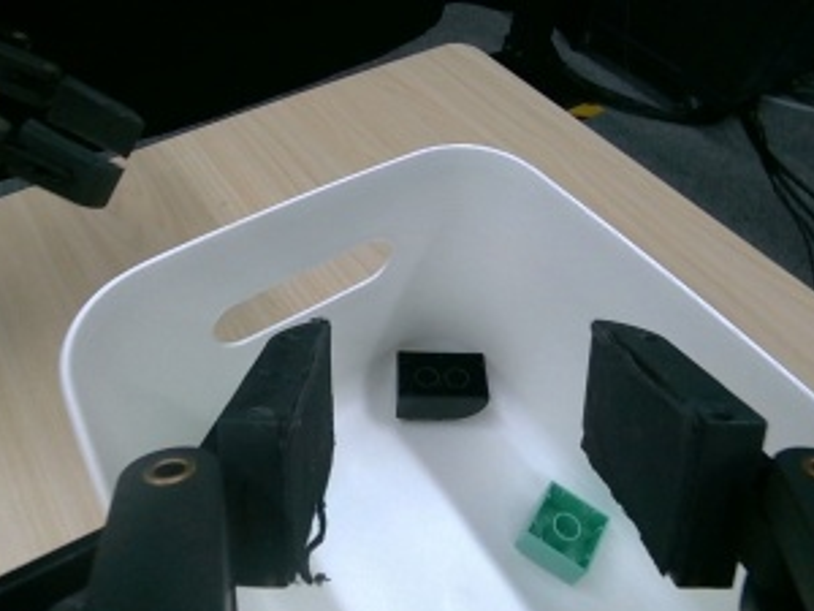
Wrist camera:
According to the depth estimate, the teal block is two hundred sixty-eight millimetres from the camera.
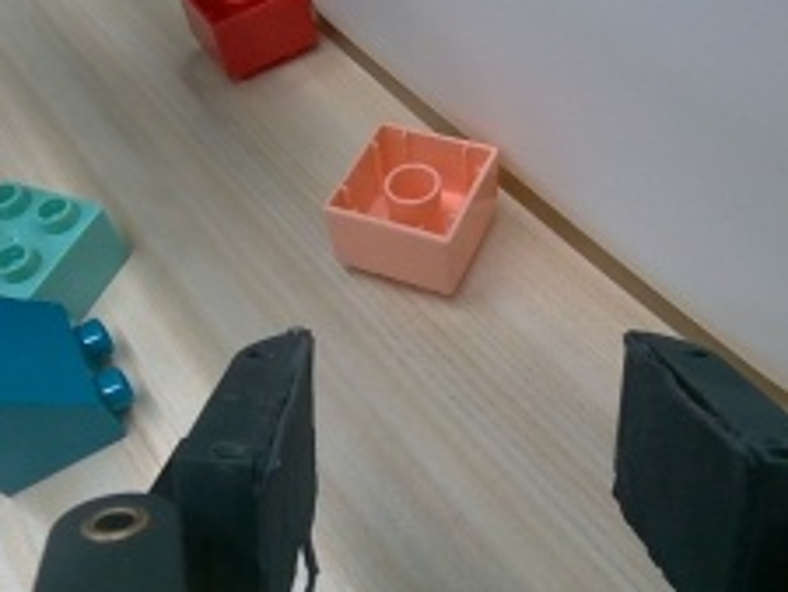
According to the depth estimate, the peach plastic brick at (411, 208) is one hundred seventy-five millimetres from the camera.
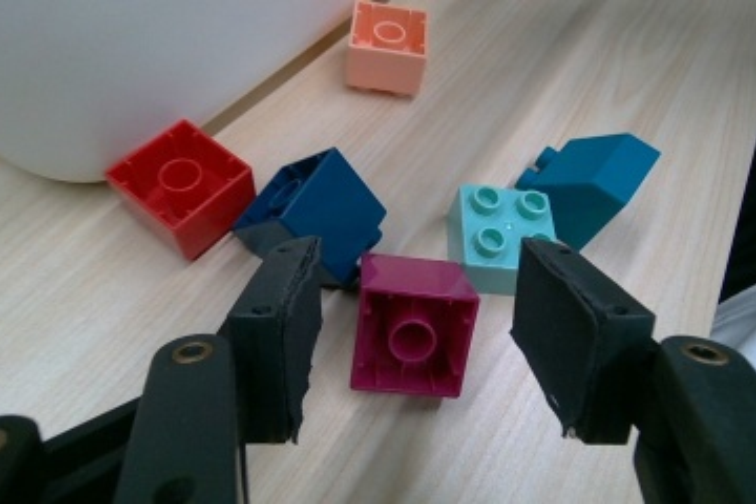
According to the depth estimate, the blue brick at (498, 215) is one hundred fifty-two millimetres from the camera.
